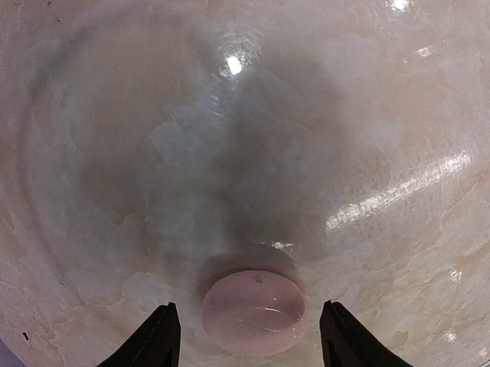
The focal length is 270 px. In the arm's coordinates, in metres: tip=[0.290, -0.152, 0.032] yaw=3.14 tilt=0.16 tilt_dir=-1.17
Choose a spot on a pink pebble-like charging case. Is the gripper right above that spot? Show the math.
Pink pebble-like charging case: at (254, 316)
Going straight down, the gripper lands at: (250, 305)
Offset right in the picture ≈ 0.002 m
Offset up in the picture ≈ -0.005 m
Picture right, in the arm's axes = (cos(yaw), sin(yaw)) = (cos(3.14), sin(3.14)) = (-1.000, 0.002)
Picture up, in the arm's axes = (-sin(yaw), cos(yaw)) = (-0.002, -1.000)
Move = offset right × picture right + offset up × picture up = 0.002 × (-1.000, 0.002) + (-0.005) × (-0.002, -1.000) = (-0.002, 0.005) m
New position = tip + move = (0.290, -0.152) + (-0.002, 0.005) = (0.288, -0.147) m
Distance to move = √((-0.002)² + 0.005²) = 0.005 m
Lined up (within 0.02 m)? 0.005 < 0.02, so yes
